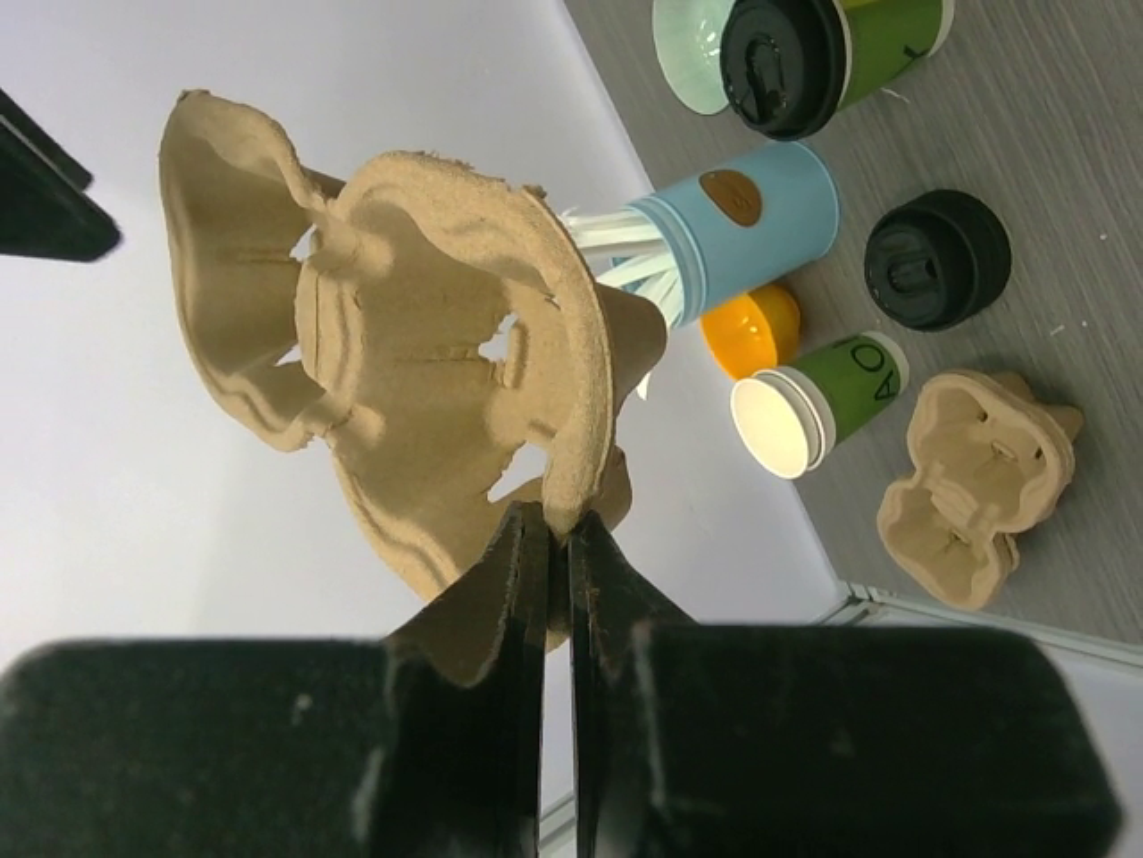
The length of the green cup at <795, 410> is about 14.2 cm.
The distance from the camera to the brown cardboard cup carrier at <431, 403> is 19.7 cm.
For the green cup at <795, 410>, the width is 7.1 cm.
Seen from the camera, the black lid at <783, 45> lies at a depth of 37.4 cm.
